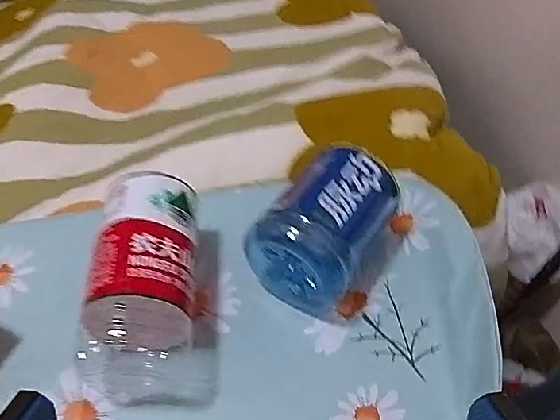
Input: If I poke the red-label cup at pixel [148, 286] on its right side, will it slide toward the centre of the photo?
Output: no
Input: If the robot exchanged the positions of the blue cup at pixel [322, 226] and the red-label cup at pixel [148, 286], would the red-label cup at pixel [148, 286] appear on the left or right of the blue cup at pixel [322, 226]?
Output: right
